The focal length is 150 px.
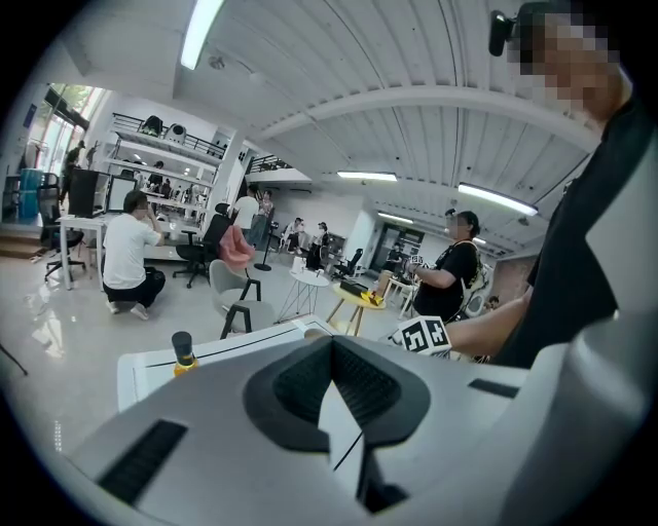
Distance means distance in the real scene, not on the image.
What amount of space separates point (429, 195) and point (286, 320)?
12.857ft

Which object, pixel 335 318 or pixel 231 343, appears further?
pixel 335 318

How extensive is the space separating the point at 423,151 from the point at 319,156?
228.3 centimetres

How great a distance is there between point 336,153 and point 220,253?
115.59 inches

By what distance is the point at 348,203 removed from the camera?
479.4cm

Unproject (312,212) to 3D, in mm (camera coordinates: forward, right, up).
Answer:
(5237, -614, 1691)

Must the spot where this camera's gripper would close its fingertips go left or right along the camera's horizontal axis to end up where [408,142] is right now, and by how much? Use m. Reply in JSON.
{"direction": "right", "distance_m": 1.161}

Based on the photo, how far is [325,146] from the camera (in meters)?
2.732

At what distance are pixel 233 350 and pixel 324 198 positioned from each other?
206.90 inches

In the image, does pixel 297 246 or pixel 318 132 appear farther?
pixel 297 246

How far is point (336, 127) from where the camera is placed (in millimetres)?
2075

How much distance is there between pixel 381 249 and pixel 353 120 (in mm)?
3982

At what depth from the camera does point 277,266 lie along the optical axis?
383.7 cm

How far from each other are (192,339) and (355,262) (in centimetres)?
402.5

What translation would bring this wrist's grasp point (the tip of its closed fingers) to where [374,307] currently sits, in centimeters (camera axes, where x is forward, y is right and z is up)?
(131.5, 42.4, -39.9)

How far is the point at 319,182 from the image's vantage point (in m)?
4.389

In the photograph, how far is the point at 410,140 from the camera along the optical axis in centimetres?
176.8

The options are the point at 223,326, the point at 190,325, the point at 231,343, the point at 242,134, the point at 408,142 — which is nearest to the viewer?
the point at 231,343

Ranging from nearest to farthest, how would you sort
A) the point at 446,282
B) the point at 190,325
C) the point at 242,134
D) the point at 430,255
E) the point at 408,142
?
the point at 446,282, the point at 190,325, the point at 408,142, the point at 242,134, the point at 430,255

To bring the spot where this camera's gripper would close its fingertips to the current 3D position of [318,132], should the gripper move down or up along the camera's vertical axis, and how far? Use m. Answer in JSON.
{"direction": "up", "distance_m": 2.349}

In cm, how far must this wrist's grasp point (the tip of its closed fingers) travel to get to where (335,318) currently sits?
239.0

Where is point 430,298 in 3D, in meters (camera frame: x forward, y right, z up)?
(0.958, 0.700, -0.264)

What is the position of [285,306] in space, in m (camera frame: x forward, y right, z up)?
(2.256, -0.674, -0.700)

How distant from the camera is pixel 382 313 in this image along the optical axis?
316.7 cm

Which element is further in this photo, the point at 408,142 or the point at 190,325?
the point at 408,142

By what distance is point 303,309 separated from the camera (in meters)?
2.344

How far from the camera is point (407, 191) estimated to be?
3.422 m
